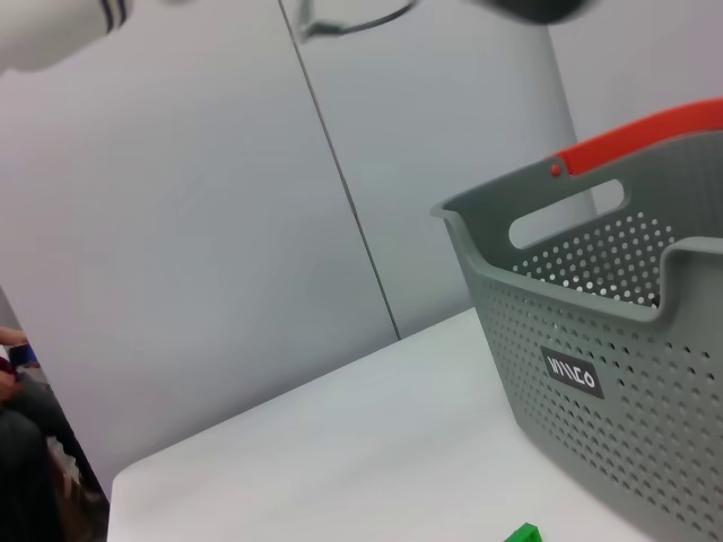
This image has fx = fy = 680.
Prompt: From where the camera stands, is the point at (678, 394) or the point at (367, 180) closer? Reply in plain English.
Response: In this photo, of the point at (678, 394) and the point at (367, 180), the one closer to the camera is the point at (678, 394).

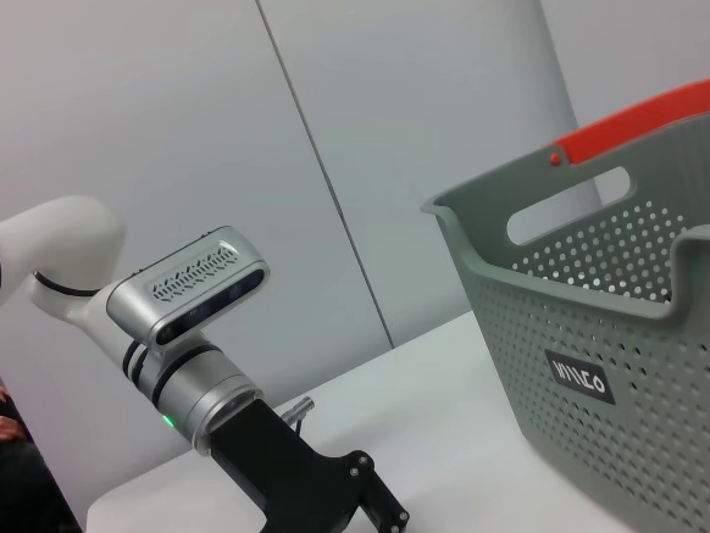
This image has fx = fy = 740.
Prompt: From where the camera stands, is the point at (55, 181) or the point at (449, 272) closer? Reply in plain English.
Response: In this photo, of the point at (55, 181) and the point at (449, 272), the one closer to the camera is the point at (55, 181).

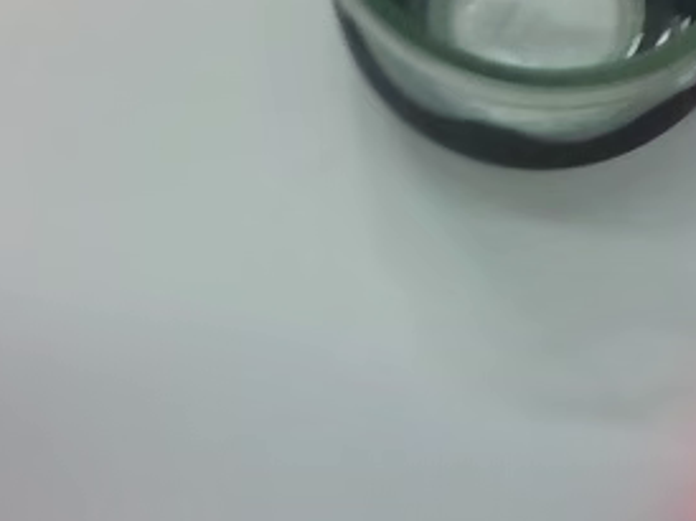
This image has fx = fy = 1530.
Prompt: From where the camera stands, is the point at (542, 97) or the point at (278, 166) closer? Reply in plain English.
Response: In this photo, of the point at (542, 97) and the point at (278, 166), the one closer to the camera is the point at (542, 97).

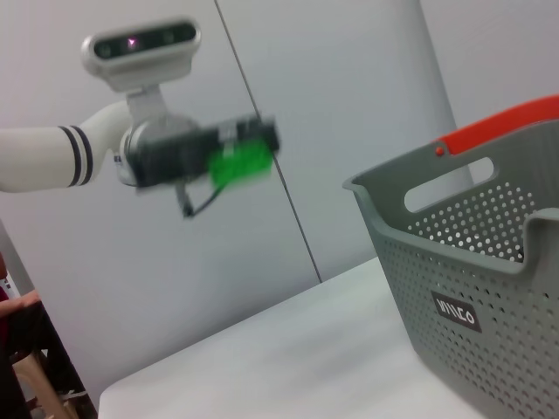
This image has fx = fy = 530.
Prompt: From where the camera stands, is the point at (376, 87) or the point at (83, 17) closer? Reply in plain English.
Response: In this photo, of the point at (376, 87) and the point at (83, 17), the one closer to the camera is the point at (83, 17).

